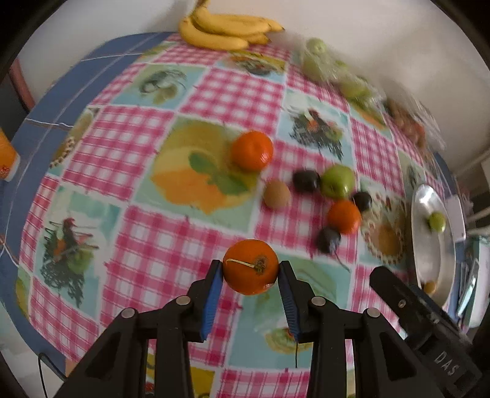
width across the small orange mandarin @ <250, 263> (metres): 0.033
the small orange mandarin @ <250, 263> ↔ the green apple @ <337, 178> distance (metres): 0.127
